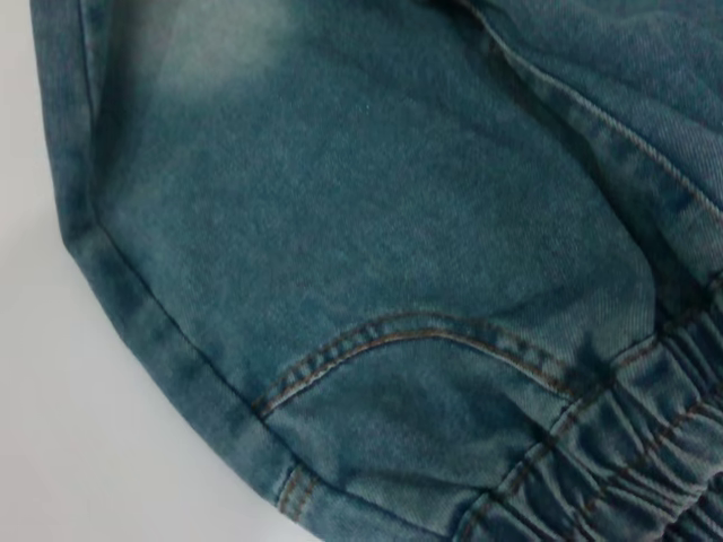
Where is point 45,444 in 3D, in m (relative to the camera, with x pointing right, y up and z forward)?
(-0.138, -0.073, 0.295)

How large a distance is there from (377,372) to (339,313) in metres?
0.030

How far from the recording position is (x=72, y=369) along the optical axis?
30.2 centimetres

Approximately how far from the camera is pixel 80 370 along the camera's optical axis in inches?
11.90

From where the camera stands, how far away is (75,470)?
0.955ft

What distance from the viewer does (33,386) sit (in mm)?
302

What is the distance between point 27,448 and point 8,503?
23 millimetres

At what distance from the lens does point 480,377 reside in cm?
27.6

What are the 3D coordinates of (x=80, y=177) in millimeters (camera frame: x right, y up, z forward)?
(-136, 45, 325)

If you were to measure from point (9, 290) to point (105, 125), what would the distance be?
0.089 meters

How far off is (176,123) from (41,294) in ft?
0.327

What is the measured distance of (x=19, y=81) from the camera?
0.356 m

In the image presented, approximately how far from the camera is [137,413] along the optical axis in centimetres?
29.6

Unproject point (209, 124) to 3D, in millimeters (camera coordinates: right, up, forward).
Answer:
(-74, 69, 320)

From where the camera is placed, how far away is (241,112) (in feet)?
1.042

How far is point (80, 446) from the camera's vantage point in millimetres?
294

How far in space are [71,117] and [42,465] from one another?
0.519 ft

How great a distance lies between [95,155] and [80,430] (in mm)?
129
